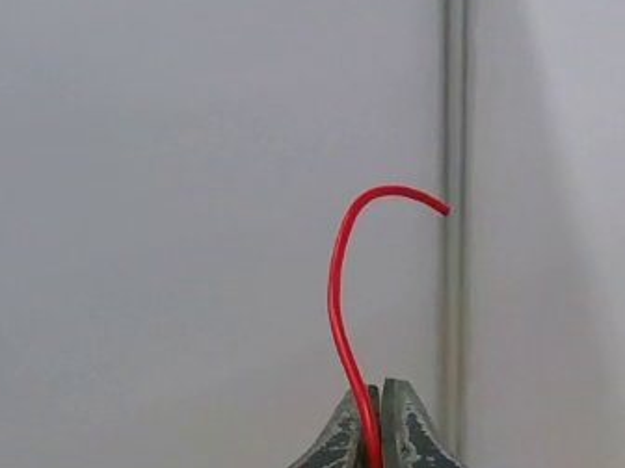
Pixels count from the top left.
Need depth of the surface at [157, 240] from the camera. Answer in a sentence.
The surface at [157, 240] appears at a camera distance of 79.1 centimetres.
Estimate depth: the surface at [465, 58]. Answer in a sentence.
From the lens, the surface at [465, 58] is about 94.5 centimetres away.
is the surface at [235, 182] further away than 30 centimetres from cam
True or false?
true
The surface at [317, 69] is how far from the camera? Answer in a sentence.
Measured from the camera, the surface at [317, 69] is 84.6 centimetres away.
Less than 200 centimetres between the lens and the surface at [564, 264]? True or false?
true
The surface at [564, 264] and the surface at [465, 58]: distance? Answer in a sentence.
The distance of the surface at [564, 264] from the surface at [465, 58] is about 26.8 centimetres.
